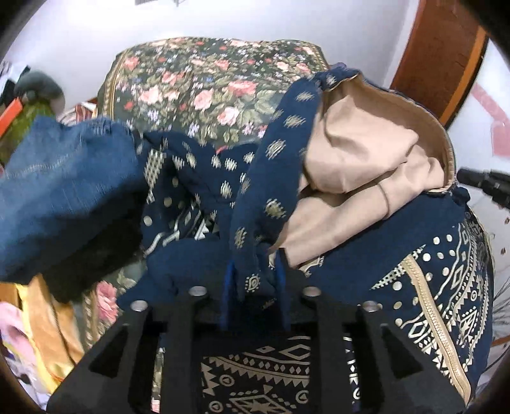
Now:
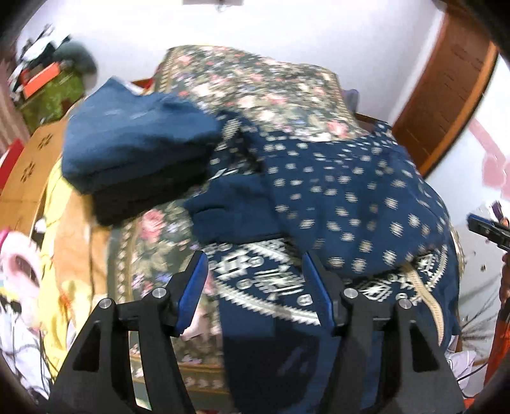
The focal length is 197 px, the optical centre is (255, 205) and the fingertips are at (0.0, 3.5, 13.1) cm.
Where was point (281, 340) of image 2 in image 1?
out of view
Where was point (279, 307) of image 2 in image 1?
out of view
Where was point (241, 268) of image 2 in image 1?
[210, 387]
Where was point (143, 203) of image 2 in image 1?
[95, 271]
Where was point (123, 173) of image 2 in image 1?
[47, 260]
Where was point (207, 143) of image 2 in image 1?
[131, 193]
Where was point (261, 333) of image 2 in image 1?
out of view
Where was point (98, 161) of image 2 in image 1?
[11, 259]
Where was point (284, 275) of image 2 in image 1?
[269, 399]
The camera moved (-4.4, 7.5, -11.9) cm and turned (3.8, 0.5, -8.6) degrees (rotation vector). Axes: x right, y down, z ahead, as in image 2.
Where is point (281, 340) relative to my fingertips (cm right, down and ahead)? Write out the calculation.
Same point in image 1: out of view, so can't triangulate
Depth by eye ≈ 15.2 cm
Right of the camera ≈ 2.4 cm
Down from the camera ≈ 12.7 cm
From the fingertips = (right, down, depth) - fingertips = (2.4, 12.7, 15.2) - (0.0, 3.5, 13.1) = (2.4, 9.2, 2.1) cm
Between the fingers? no
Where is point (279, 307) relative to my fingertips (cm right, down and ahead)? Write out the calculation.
Same point in image 1: out of view, so can't triangulate
Depth by eye ≈ 17.4 cm
Right of the camera ≈ 2.3 cm
Down from the camera ≈ 10.0 cm
From the fingertips = (right, down, depth) - fingertips = (2.3, 10.0, 17.4) - (0.0, 3.5, 13.1) = (2.3, 6.5, 4.3) cm
Between the fingers? no
